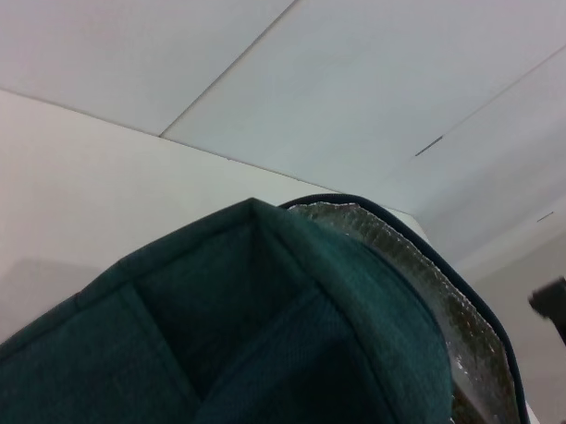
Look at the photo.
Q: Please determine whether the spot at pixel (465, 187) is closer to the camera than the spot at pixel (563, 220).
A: yes
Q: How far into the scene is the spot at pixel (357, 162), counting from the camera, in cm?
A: 71.4 centimetres
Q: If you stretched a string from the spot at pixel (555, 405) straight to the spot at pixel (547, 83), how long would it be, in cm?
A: 127.7 centimetres
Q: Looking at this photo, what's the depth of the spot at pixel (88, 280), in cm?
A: 35.9 centimetres
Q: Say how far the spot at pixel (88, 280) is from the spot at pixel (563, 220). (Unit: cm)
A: 144.9 centimetres
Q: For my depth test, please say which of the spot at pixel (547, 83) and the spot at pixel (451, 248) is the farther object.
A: the spot at pixel (451, 248)
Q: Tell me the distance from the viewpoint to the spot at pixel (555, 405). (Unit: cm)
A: 167.2 centimetres
